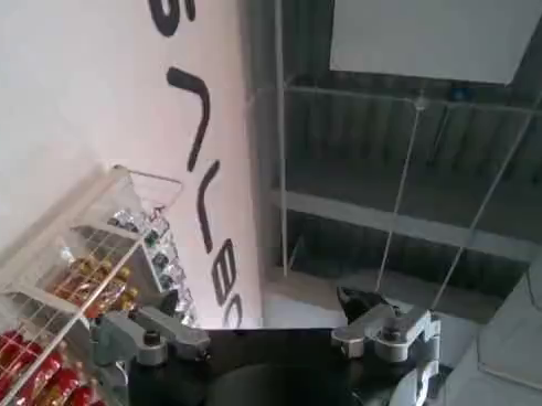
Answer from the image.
How far away does the spot at pixel (40, 242) sit from the point where this was shot? Measure in m. A rough figure will do.
The spot at pixel (40, 242) sits about 0.76 meters away.

From where this photo was taken, how far away is the spot at pixel (13, 256)? Measure in m. A rough figure will do.
Roughly 0.72 meters.

Need depth of the spot at pixel (61, 311) from the camera. Measure in m. A rough figure will do.
0.67 meters.

Give me the range from the camera to the spot at pixel (16, 303). Measure in m. A rough figure will do.
About 0.68 meters from the camera.

Give an estimate of the distance between the spot at pixel (61, 311) and the spot at pixel (16, 303). Measure in m. A rough figure will do.
~0.10 meters

Tell me the distance between the spot at pixel (13, 256) and the spot at pixel (40, 242). Measure in m. A rough figure will do.
It comes to 0.06 meters.

